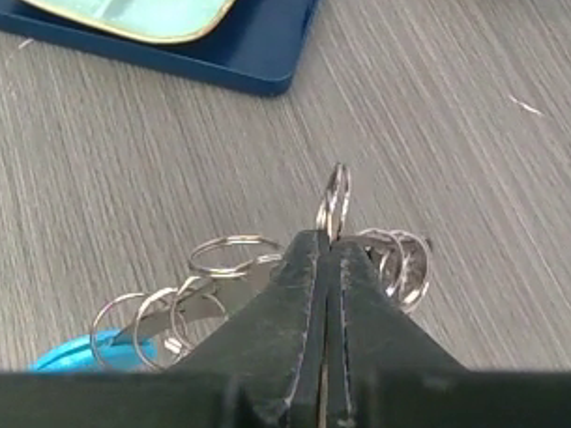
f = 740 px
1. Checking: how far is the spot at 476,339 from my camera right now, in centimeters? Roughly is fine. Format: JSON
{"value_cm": 37}
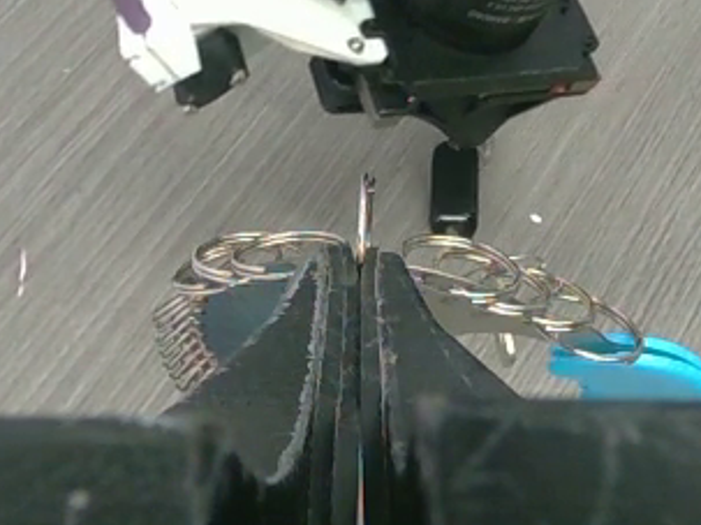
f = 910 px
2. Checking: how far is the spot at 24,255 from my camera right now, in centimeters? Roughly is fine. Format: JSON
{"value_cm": 43}
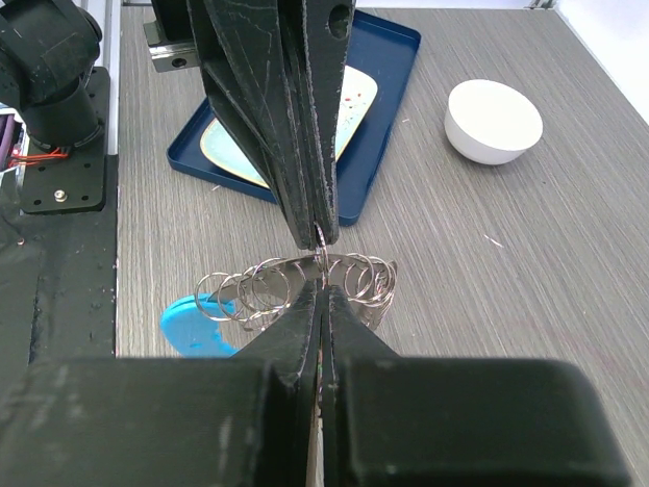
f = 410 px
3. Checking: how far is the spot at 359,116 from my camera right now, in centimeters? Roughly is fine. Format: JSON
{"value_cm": 46}
